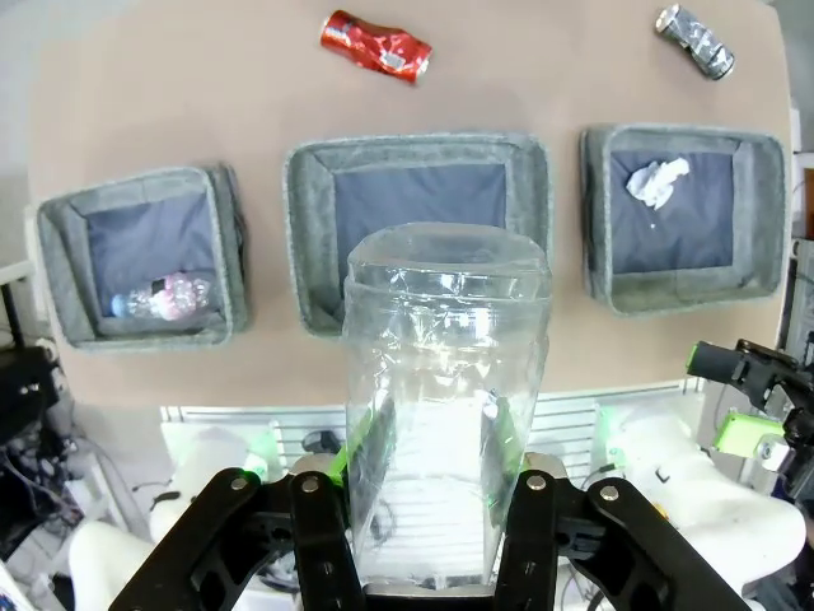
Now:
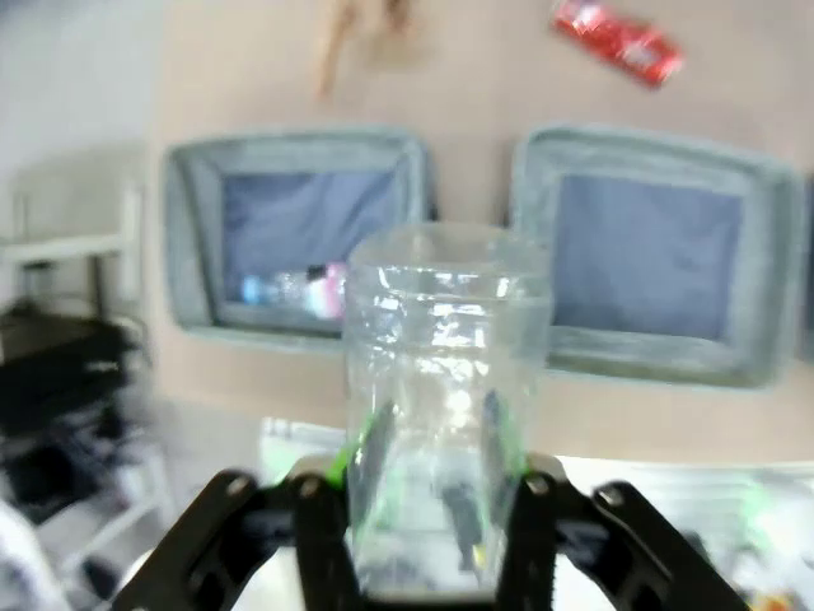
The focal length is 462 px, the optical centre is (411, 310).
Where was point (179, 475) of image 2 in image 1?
[119, 478]
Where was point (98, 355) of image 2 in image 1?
[25, 380]
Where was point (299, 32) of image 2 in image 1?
[126, 85]
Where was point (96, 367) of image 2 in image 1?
[22, 391]
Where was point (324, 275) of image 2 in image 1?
[163, 286]
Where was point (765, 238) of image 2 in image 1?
[532, 197]
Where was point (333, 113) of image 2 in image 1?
[158, 152]
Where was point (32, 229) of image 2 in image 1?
out of view
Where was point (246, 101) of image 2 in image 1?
[93, 150]
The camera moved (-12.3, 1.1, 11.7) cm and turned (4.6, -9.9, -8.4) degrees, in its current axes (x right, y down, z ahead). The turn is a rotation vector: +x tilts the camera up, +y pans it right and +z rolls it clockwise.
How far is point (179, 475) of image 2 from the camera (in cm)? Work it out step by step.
Match in image 1: (119, 478)
Lens distortion: too large to triangulate
Depth by eye ~ 177.8 cm
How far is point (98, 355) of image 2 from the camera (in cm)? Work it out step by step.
Match in image 1: (25, 380)
Lens distortion: too large to triangulate
Depth by eye ~ 139.8 cm
